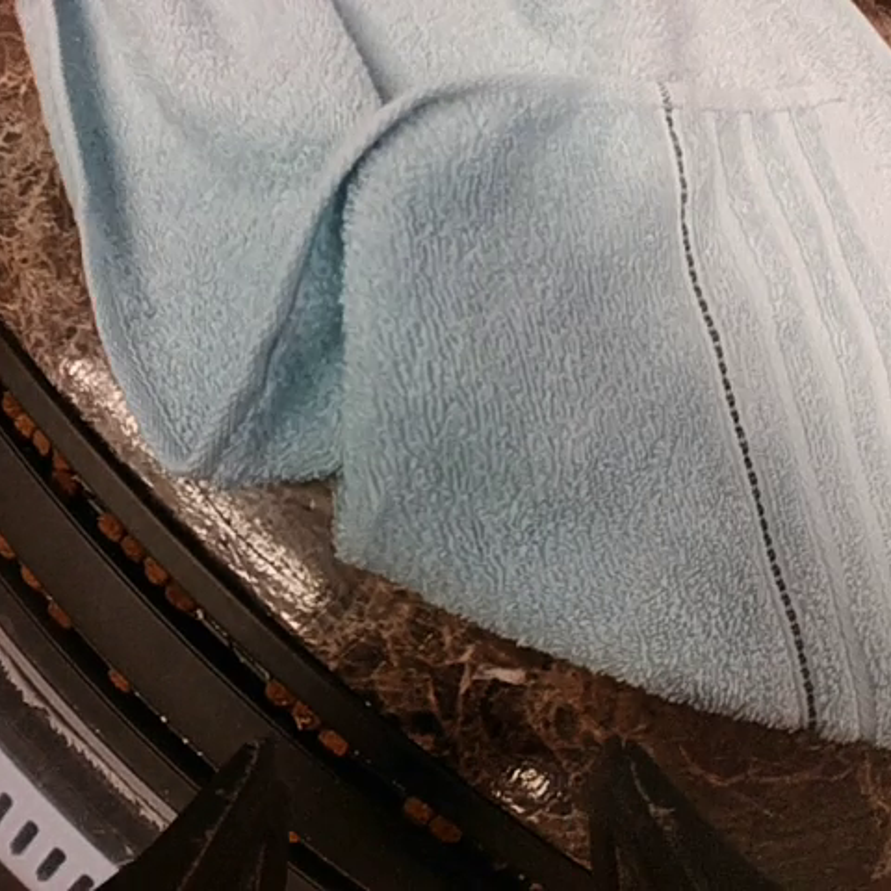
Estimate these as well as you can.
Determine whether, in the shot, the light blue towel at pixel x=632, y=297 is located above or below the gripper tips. above
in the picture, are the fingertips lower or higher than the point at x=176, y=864 higher
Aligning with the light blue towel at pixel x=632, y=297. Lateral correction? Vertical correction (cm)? right: 4.1 cm; up: 6.0 cm
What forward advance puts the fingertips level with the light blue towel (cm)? 6.8 cm
